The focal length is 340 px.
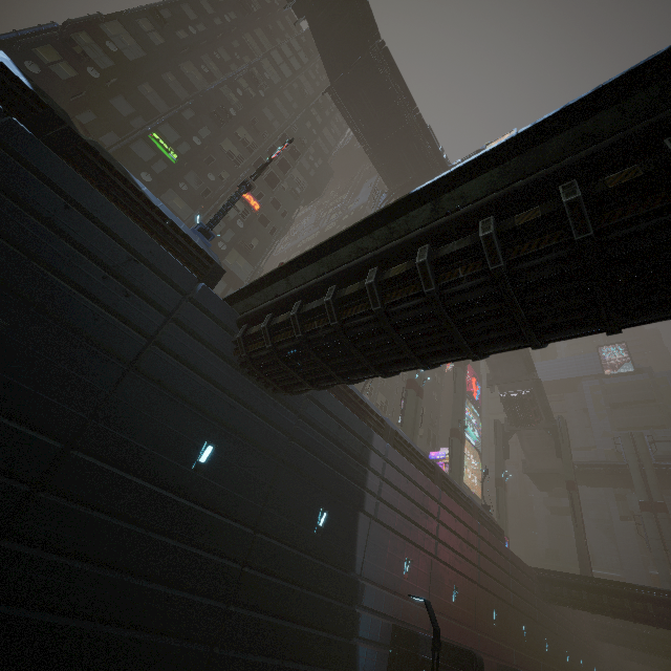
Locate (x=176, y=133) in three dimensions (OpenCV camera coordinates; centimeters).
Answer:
(-1144, -1453, 2416)

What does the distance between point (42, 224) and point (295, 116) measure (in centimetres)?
3463

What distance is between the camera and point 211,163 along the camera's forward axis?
27.8 meters

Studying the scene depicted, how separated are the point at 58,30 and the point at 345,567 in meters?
32.0

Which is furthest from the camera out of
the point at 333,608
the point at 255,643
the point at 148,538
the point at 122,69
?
the point at 122,69

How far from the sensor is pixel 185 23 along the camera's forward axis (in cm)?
2717

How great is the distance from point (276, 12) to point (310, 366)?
4972cm

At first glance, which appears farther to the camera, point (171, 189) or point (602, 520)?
point (602, 520)

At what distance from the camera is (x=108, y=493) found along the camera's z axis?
8.08 metres

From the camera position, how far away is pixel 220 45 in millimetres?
32031

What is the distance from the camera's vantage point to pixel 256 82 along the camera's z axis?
31.8 metres

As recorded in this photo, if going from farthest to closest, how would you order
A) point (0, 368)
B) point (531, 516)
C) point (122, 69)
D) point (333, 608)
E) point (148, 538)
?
point (531, 516) > point (122, 69) > point (333, 608) > point (148, 538) > point (0, 368)

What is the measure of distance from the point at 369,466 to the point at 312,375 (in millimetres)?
7399

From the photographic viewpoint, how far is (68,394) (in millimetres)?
8125

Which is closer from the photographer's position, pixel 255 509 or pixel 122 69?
pixel 255 509

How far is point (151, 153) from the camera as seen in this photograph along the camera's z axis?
2227 centimetres

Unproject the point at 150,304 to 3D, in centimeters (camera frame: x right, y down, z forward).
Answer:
(-557, -93, 1010)

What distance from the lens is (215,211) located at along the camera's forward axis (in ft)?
81.8

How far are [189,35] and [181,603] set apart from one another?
37.2 meters

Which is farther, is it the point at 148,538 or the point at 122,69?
the point at 122,69

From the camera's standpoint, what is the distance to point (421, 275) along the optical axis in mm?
7051

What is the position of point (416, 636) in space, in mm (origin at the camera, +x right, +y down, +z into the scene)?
(3287, 12192, 13570)

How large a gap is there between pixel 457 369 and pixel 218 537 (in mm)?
34854
